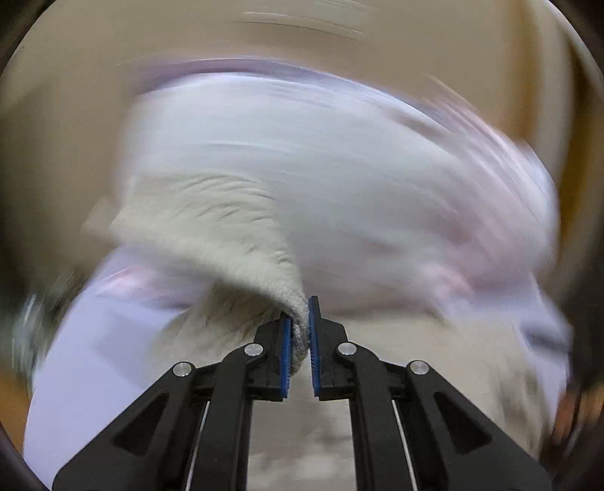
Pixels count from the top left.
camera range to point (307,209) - 9.9 inches
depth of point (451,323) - 12.7 inches
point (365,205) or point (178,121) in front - Point (178,121)
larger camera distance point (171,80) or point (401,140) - Point (401,140)
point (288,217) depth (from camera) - 9.8 inches
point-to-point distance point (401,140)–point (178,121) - 10.3 inches
